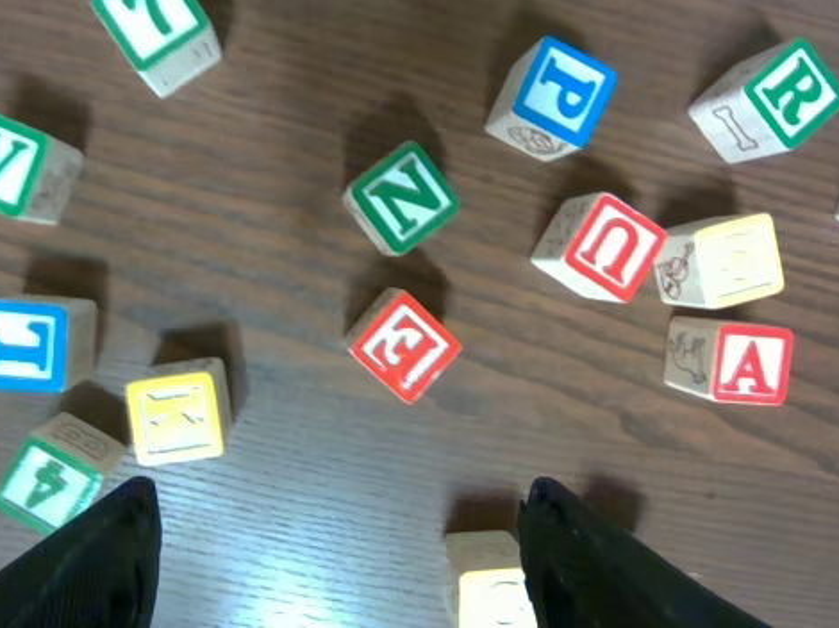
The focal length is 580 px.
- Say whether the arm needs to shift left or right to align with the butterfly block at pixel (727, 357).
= right
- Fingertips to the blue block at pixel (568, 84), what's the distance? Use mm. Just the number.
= 173
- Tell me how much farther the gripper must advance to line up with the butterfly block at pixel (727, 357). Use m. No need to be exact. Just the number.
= 0.11
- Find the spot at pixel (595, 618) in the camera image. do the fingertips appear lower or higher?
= higher
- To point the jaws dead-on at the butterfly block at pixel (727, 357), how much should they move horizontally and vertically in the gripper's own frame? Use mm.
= right 145, down 38
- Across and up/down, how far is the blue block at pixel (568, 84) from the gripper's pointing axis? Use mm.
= right 81, up 53
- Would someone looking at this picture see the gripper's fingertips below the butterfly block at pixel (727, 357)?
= yes
